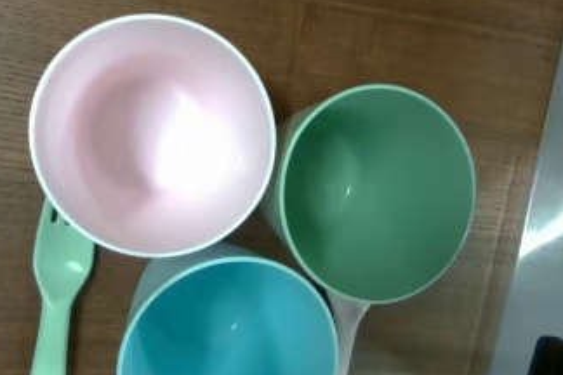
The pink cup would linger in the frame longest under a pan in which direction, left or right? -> Left
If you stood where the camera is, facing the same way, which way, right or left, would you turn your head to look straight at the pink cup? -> Left
